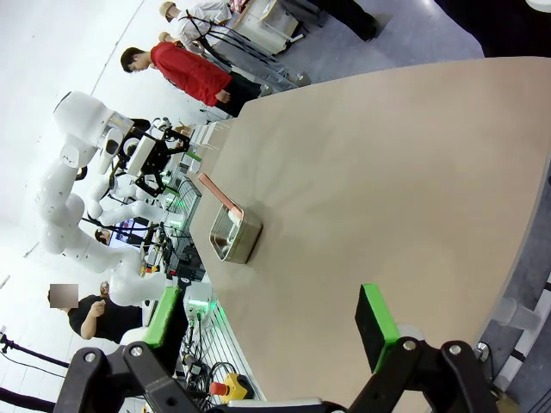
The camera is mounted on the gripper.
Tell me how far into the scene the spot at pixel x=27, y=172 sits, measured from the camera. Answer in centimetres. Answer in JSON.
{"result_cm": 364}

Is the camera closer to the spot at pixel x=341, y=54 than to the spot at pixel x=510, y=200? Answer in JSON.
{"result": false}

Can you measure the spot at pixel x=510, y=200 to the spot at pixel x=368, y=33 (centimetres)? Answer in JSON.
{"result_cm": 255}

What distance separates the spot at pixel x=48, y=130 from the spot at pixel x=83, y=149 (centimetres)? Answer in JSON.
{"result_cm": 439}

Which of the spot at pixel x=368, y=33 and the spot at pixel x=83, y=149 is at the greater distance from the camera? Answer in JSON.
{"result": "spot at pixel x=368, y=33"}

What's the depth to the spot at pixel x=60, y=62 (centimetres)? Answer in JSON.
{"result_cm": 345}

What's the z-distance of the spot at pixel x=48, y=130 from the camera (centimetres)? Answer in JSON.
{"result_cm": 363}

